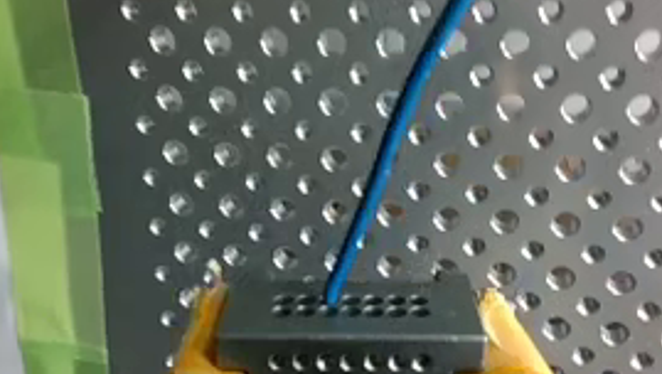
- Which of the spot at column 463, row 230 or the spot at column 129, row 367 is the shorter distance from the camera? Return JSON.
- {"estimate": "spot at column 463, row 230"}
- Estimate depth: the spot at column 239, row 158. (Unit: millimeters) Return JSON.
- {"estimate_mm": 269}
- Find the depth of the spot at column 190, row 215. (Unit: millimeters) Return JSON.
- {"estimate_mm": 281}
